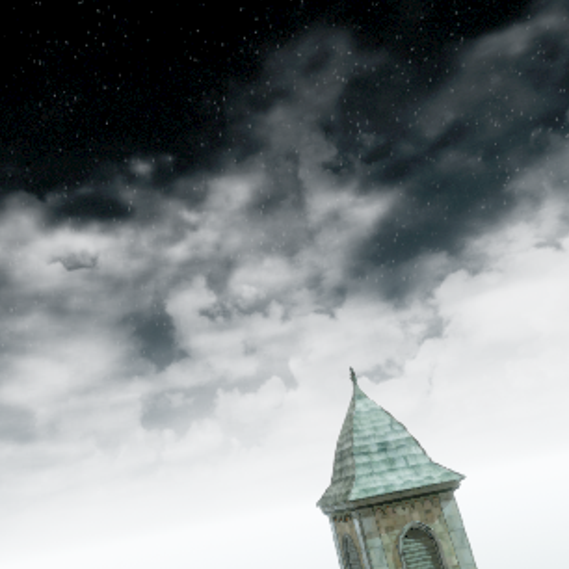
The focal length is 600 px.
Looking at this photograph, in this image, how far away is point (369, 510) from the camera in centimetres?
2815

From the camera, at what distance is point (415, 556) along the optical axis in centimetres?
2780

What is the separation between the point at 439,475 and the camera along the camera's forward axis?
96.2ft

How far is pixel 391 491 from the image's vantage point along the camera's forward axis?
28197 mm

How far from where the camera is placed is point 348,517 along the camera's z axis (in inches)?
1156

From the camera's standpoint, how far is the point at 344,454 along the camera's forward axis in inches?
1224

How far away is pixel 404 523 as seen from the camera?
28243mm

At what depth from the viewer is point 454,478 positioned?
1147 inches

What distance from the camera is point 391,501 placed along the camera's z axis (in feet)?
93.0
